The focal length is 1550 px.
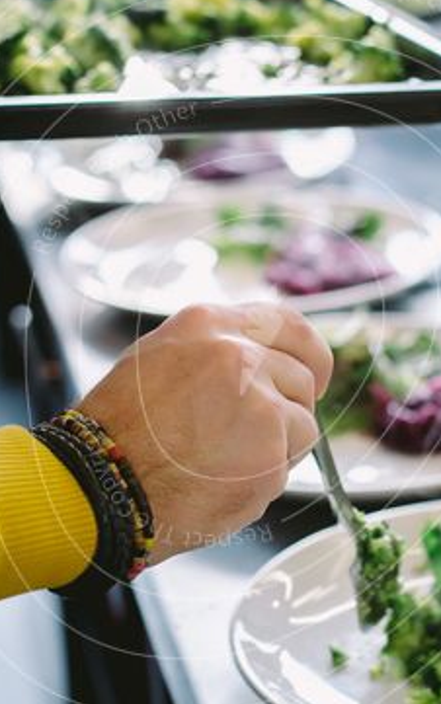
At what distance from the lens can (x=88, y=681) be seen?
129 centimetres

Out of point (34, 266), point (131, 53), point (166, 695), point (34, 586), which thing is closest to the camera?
point (34, 586)

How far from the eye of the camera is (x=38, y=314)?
1.24 meters

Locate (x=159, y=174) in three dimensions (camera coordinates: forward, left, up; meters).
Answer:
(1.41, 0.06, 0.16)

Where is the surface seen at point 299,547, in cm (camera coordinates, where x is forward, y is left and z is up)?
(78, -4, -10)

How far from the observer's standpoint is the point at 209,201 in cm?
132

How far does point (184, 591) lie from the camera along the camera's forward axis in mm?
797

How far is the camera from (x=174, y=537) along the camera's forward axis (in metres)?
0.69

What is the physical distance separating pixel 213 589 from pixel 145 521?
0.15 m

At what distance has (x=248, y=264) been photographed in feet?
4.01

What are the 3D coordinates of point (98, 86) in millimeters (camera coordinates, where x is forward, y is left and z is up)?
(887, 69, 151)

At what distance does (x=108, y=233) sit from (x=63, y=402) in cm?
15

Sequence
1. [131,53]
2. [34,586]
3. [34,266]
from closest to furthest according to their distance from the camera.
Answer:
[34,586], [131,53], [34,266]

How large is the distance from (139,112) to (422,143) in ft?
2.41

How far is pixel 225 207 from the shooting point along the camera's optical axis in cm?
130

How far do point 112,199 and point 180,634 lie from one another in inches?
24.9

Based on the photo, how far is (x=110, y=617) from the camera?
1197 millimetres

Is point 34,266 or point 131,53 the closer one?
point 131,53

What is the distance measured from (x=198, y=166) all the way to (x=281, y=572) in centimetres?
70

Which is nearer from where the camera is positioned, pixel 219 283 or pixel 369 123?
pixel 369 123

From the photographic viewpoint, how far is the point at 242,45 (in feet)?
3.26

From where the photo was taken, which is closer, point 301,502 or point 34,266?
point 301,502

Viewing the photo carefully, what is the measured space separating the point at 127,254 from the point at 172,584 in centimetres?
48
